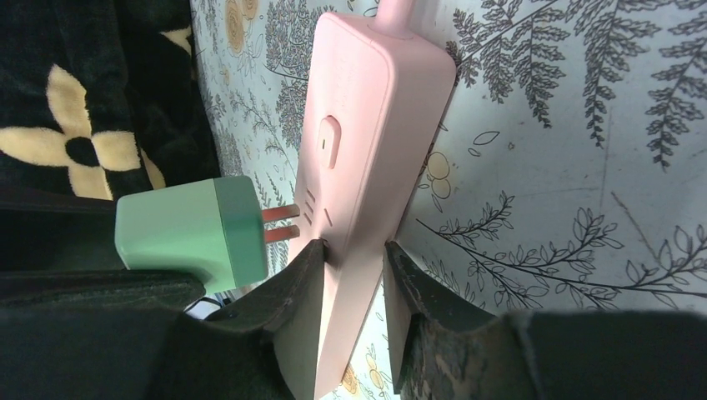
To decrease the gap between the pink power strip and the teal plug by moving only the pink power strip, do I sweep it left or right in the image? left
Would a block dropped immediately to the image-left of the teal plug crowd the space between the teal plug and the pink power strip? no
